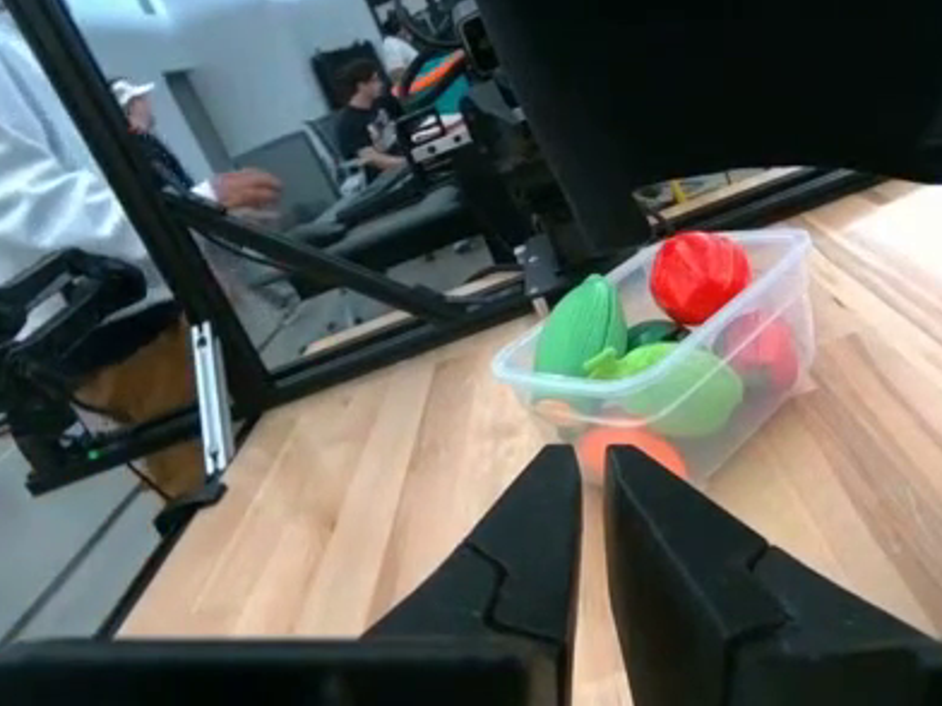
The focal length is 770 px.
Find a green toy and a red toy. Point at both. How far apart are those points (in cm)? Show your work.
Green toy: at (582, 332), depth ~ 42.6 cm
Red toy: at (700, 274), depth ~ 44.3 cm
Gap in the image plane ~ 7.7 cm
Depth gap = 44.3 - 42.6 = 1.7 cm
Straight-line distance = sqrt(gap in the image plane**2 + depth gap**2) = sqrt(7.7**2 + 1.7**2) = 7.9 cm
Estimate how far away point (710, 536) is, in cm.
7.5
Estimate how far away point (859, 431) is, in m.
0.397
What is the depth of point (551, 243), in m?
0.776
